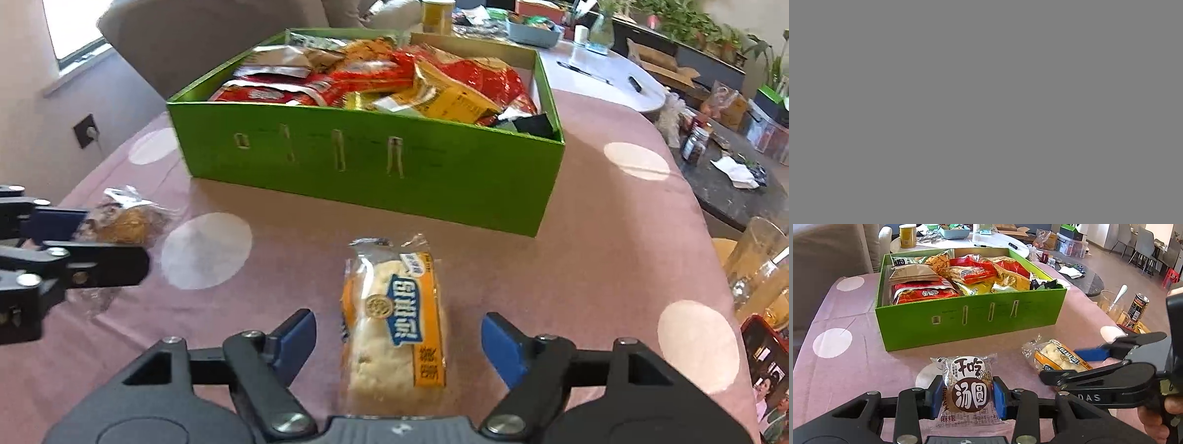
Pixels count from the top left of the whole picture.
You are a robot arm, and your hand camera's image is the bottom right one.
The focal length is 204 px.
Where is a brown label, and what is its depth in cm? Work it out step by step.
Pixel: (967, 391)
Edges: (954, 403), (986, 386)
Size in pixels = √((986 − 954)² + (403 − 386)²) = 36 px
Real size ≈ 2.5 cm
Distance from the camera = focal length × real size / size in pixels = 204 × 2.5 / 36 = 14.2 cm
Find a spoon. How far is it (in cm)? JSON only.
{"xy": [1122, 291], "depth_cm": 45.9}
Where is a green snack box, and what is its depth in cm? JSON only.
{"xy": [966, 316], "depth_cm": 26.1}
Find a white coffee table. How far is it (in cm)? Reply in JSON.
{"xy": [966, 241], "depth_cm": 103.3}
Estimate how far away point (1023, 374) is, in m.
0.243
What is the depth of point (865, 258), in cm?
53.0
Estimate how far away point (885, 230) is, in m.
0.863
